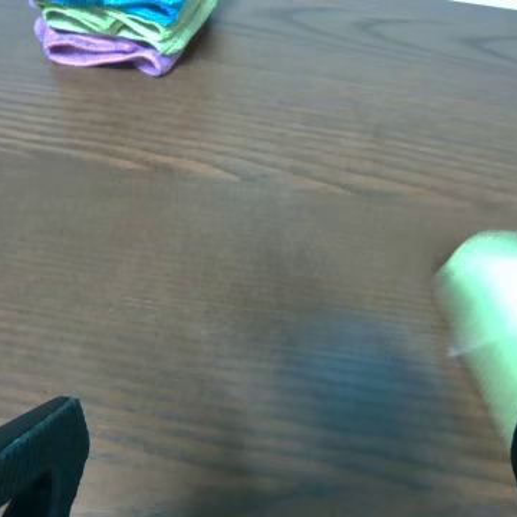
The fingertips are 11.5 cm off the work surface.
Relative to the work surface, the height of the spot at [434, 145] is 0.0 cm.
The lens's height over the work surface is 21.0 cm.
